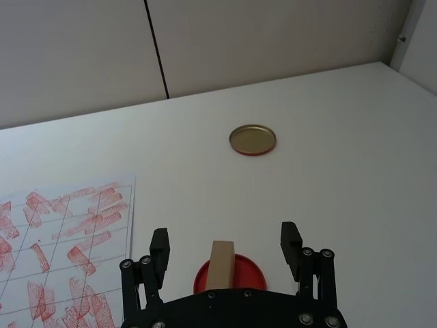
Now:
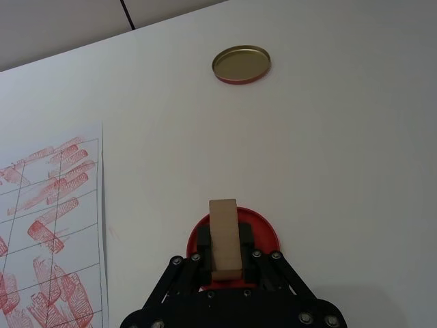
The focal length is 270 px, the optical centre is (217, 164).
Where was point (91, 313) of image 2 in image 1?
[113, 327]
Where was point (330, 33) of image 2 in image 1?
[325, 123]
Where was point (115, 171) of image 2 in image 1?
[143, 214]
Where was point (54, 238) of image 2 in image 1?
[88, 262]
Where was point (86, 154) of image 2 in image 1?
[121, 197]
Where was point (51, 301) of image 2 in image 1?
[81, 314]
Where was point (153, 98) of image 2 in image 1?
[179, 157]
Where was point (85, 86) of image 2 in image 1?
[125, 141]
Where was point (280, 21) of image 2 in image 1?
[287, 108]
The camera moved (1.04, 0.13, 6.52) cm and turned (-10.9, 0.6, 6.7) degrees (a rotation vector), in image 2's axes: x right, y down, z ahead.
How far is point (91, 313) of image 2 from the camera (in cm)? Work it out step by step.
In image 1: (113, 327)
Lens distortion: small
Without the rotation = (113, 327) rotated by (10.9, -0.6, -6.7) degrees = (135, 274)
Parallax in x = 135 − 91 = 44 px
Pixels from centre = 135 − 217 = -82 px
Depth = (focal length × move right − pixels from centre × move ahead) / parallax = (270 × 1.04 − (-82) × 6.52) / 44 = (280.8 − (-534.64)) / 44 = 815.44 / 44 = 18.5 cm
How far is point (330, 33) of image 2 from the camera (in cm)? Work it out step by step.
In image 1: (325, 123)
Lens distortion: small
Without the rotation = (325, 123) rotated by (10.9, -0.6, -6.7) degrees = (319, 56)
Parallax in y = 56 − 33 = 23 px
Pixels from centre = 56 − 164 = -108 px
Depth = (focal length × move down − pixels from centre × move ahead) / parallax = (270 × 0.13 − (-108) × 6.52) / 23 = (35.1 − (-704.16)) / 23 = 739.26 / 23 = 32.1 cm
